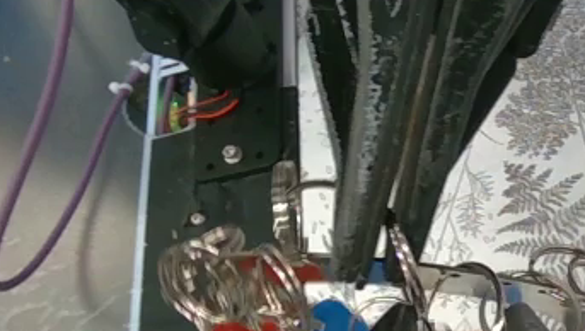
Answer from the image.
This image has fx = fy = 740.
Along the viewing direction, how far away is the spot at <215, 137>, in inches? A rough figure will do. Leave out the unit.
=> 23
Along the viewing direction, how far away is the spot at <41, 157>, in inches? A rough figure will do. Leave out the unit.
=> 26
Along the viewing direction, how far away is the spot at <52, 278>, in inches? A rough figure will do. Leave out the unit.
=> 24
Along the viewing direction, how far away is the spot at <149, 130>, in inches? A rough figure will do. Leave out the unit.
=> 25
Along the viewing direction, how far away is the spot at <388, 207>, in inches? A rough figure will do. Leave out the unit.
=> 5
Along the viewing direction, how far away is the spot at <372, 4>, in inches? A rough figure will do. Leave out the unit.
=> 5
